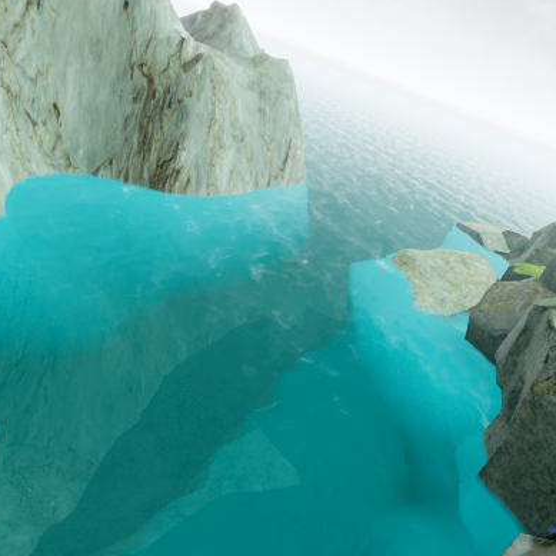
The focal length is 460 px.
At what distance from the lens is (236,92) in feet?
73.3

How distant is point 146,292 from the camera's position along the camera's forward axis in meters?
20.3

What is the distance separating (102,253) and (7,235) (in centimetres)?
430

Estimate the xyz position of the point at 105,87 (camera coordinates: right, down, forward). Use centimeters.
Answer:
(-706, -793, 1915)

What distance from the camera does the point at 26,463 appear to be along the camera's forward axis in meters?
17.3

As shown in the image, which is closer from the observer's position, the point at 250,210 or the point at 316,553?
the point at 316,553

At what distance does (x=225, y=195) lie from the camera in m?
22.9

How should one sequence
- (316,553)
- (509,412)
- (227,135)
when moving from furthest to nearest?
(227,135) > (316,553) > (509,412)

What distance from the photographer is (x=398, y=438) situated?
17.5 m

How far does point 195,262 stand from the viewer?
73.9 feet

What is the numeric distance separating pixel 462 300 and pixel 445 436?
6.91m

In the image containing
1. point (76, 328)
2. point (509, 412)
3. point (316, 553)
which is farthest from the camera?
point (76, 328)

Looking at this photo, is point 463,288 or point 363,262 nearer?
point 463,288

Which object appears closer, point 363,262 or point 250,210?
point 363,262

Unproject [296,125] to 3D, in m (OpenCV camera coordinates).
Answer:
(1.19, -9.39, 27.15)

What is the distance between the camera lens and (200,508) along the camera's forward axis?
1330cm

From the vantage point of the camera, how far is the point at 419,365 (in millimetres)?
16978

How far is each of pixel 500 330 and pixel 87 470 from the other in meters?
16.2

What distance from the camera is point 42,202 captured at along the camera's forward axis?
18549 millimetres

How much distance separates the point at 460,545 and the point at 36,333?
14.5 metres

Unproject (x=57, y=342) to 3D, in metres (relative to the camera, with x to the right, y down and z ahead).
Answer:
(-7.38, 2.08, 16.82)

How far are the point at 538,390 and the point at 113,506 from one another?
15.0 m

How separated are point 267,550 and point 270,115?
20436 mm
